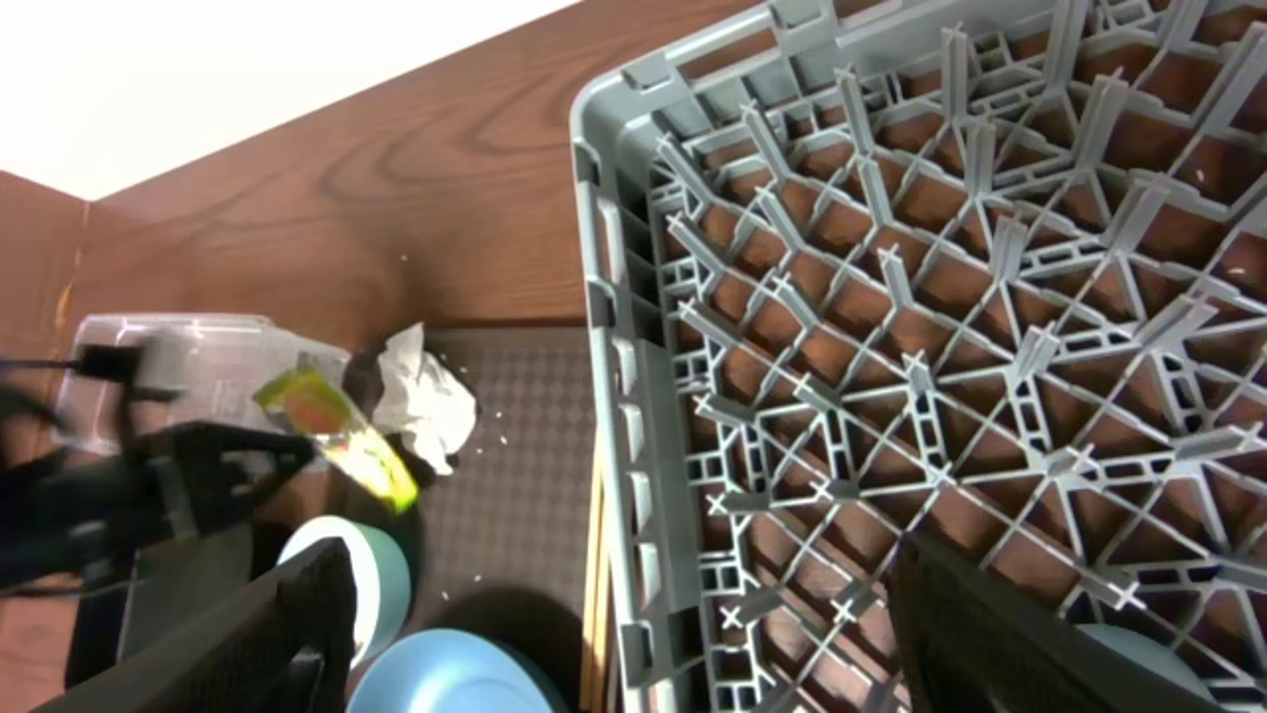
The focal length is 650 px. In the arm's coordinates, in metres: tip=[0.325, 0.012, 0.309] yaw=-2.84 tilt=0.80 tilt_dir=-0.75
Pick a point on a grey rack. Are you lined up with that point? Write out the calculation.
Grey rack: at (939, 339)
Where the gripper would land if it went straight down: (879, 537)
Offset right in the picture ≈ 0.040 m
Offset up in the picture ≈ 0.110 m
Picture right, in the arm's axes = (cos(yaw), sin(yaw)) = (cos(-2.84), sin(-2.84)) = (-0.955, -0.297)
Picture up, in the arm's axes = (-sin(yaw), cos(yaw)) = (0.297, -0.955)
Move = offset right × picture right + offset up × picture up = 0.040 × (-0.955, -0.297) + 0.110 × (0.297, -0.955) = (-0.006, -0.117) m
Goal = tip + move = (0.325, 0.012) + (-0.006, -0.117) = (0.319, -0.105) m
Distance to move = √((-0.006)² + (-0.117)²) = 0.117 m
Lined up (within 0.02 m)? 0.117 ≥ 0.02, so no
